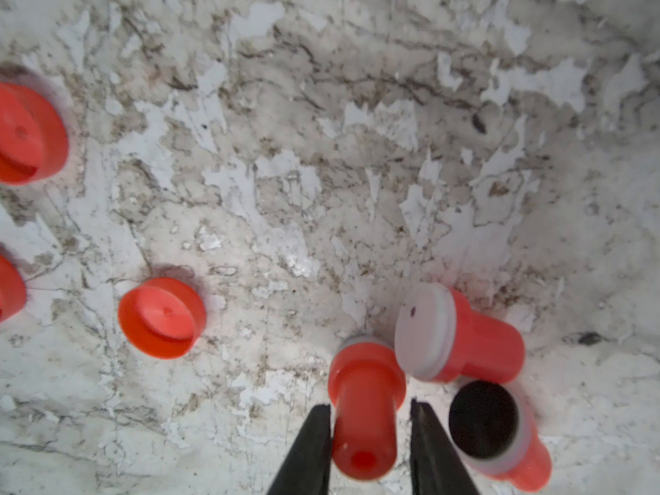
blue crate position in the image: not in the image
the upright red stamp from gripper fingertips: 1.7 centimetres
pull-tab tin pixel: not found
